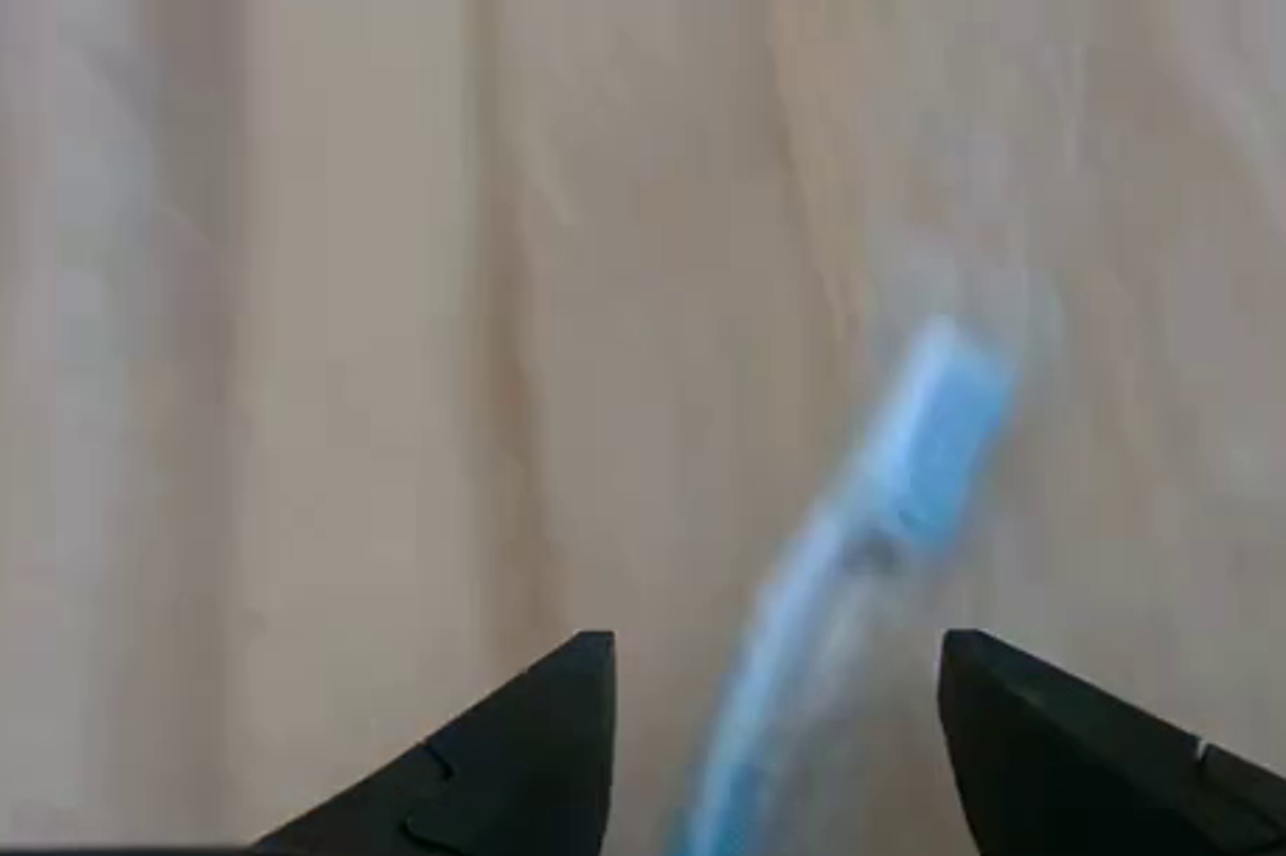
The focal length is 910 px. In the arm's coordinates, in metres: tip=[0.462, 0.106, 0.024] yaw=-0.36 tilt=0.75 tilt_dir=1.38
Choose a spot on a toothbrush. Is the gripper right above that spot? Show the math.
Toothbrush: pixel (888, 520)
Where the gripper would land: (785, 690)
Error right in the picture ≈ 0.016 m
Error up in the picture ≈ 0.024 m
Picture right, in the arm's axes = (cos(yaw), sin(yaw)) = (cos(-0.36), sin(-0.36)) = (0.936, -0.352)
Picture up, in the arm's axes = (-sin(yaw), cos(yaw)) = (0.352, 0.936)
Move = error right · picture right + error up · picture up = 0.016 · (0.936, -0.352) + 0.024 · (0.352, 0.936) = (0.023, 0.017) m
Goal = tip + move = (0.462, 0.106) + (0.023, 0.017) = (0.485, 0.123) m
Length of the move = √(0.023² + 0.017²) = 0.029 m
Lined up (within 0.02 m)? 0.029 ≥ 0.02, so no
